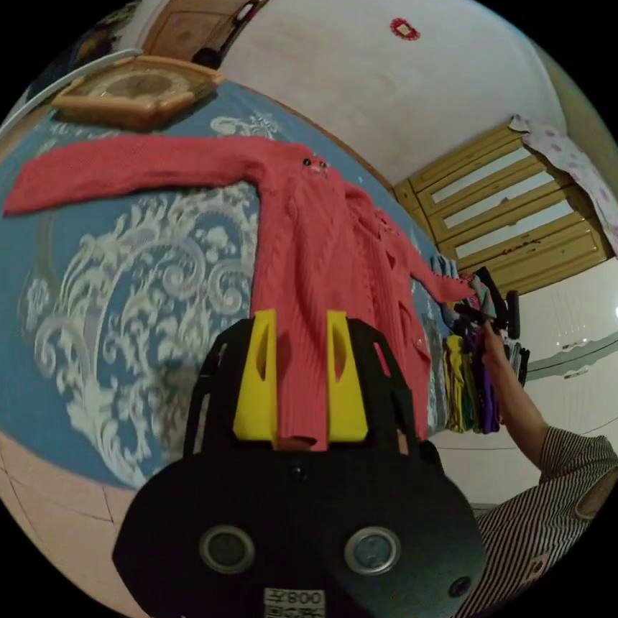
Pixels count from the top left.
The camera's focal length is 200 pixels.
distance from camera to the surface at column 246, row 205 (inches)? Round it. 13 in
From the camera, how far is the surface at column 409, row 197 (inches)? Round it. 89 in
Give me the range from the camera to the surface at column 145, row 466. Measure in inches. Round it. 6 in
